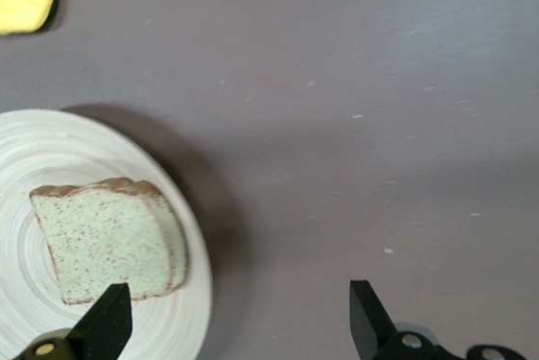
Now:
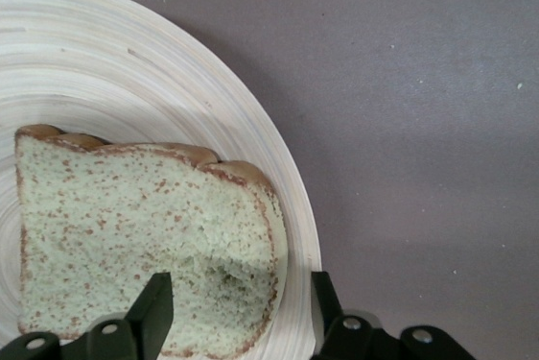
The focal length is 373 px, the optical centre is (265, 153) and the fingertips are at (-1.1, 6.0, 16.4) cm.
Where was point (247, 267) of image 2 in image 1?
[153, 240]
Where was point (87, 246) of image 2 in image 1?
[80, 247]
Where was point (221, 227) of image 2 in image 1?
[134, 220]
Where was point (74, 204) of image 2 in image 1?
[67, 225]
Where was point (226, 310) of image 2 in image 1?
[153, 267]
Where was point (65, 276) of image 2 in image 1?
[75, 266]
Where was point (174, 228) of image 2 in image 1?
[115, 227]
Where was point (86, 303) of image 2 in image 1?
[89, 280]
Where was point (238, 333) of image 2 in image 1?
[163, 279]
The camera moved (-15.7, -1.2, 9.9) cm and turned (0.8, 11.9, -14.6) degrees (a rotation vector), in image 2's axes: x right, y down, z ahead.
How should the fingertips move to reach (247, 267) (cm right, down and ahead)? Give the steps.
In image 1: (153, 240)
Lens distortion: small
Without the rotation = (153, 240) rotated by (-0.8, -11.9, 14.6) degrees = (40, 210)
Disparity in x = 40 - 247 = -207 px
Pixels from centre = 40 - 265 = -225 px
Depth = (focal length * move right - pixels from centre * move ahead) / disparity = (373 * (-15.7) - (-225) * 9.9) / (-207) = (-5856.1 - (-2227.5)) / (-207) = -3628.6 / (-207) = 17.5 cm
Right of the camera = (x - centre x) * depth / focal length = (247 - 265) * 17.5 / 373 = -0.8 cm
Down from the camera = (y - centre y) * depth / focal length = (267 - 153) * 17.5 / 373 = 5.3 cm
Offset = (right, down, depth) - fingertips = (-0.8, 5.3, 17.5) - (-1.1, 6.0, 16.4) = (0.3, -0.7, 1.1) cm
Between the fingers? maybe
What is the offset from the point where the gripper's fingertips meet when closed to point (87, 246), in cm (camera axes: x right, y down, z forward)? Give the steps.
In image 1: (80, 247)
Lens distortion: small
Without the rotation = (80, 247) rotated by (-0.8, -11.9, 14.6) degrees = (-52, 199)
Disparity in x = -52 - 87 = -139 px
Pixels from centre = -52 - 265 = -317 px
Depth = (focal length * move right - pixels from centre * move ahead) / disparity = (373 * (-15.7) - (-317) * 9.9) / (-139) = (-5856.1 - (-3138.3)) / (-139) = -2717.8 / (-139) = 19.6 cm
Right of the camera = (x - centre x) * depth / focal length = (87 - 265) * 19.6 / 373 = -9.4 cm
Down from the camera = (y - centre y) * depth / focal length = (246 - 153) * 19.6 / 373 = 4.9 cm
Offset = (right, down, depth) - fingertips = (-9.4, 4.9, 19.6) - (-1.1, 6.0, 16.4) = (-8.3, -1.1, 3.2) cm
Between the fingers? no
